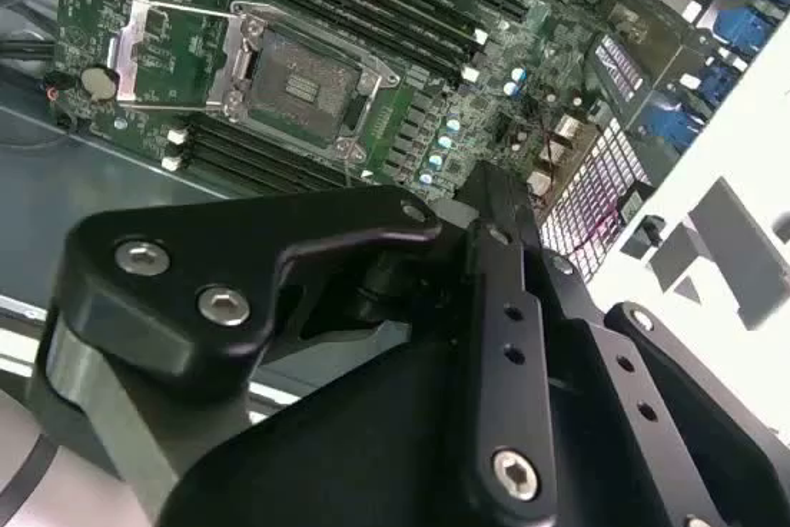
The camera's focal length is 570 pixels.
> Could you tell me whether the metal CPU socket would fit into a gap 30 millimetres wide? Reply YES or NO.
NO
